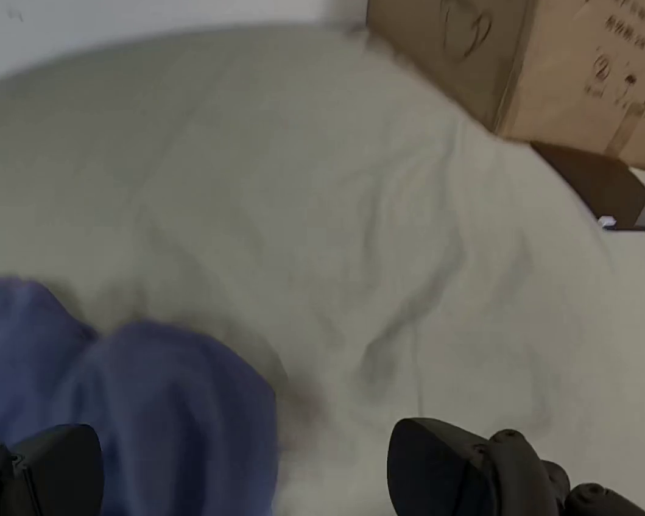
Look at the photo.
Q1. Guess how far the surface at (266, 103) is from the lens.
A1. It's about 362 millimeters away.

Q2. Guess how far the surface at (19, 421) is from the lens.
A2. It's about 124 millimeters away.

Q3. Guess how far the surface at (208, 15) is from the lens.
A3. It's about 694 millimeters away.

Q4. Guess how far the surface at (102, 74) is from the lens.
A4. It's about 423 millimeters away.

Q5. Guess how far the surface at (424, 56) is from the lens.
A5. It's about 565 millimeters away.

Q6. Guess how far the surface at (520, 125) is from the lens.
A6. It's about 389 millimeters away.

